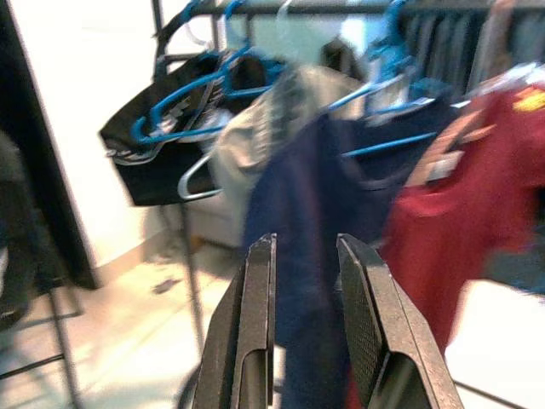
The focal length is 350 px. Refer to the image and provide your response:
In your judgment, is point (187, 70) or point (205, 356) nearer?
point (205, 356)

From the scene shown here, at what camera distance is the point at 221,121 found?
1.683 ft

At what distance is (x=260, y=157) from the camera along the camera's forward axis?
38.0cm

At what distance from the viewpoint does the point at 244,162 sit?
1.245 feet

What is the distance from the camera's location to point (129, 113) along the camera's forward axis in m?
0.499

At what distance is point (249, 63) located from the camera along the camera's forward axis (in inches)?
20.61

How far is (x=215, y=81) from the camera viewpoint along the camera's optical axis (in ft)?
1.656

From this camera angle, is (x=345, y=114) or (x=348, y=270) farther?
(x=345, y=114)

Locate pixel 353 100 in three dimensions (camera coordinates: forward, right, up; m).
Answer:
(0.361, 0.085, 0.105)

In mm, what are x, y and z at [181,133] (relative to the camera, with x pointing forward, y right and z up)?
(498, -131, 97)

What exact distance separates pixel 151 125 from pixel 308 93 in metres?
0.239

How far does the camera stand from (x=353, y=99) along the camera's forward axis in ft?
1.185

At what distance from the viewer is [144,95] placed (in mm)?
503

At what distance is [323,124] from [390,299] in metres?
0.276

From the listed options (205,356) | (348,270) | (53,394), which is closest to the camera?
(205,356)

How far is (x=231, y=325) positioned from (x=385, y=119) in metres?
0.328

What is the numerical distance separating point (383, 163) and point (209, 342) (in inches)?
12.60

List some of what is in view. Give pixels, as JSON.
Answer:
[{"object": "white wall", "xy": [81, 110]}, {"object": "navy garment", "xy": [319, 195]}]
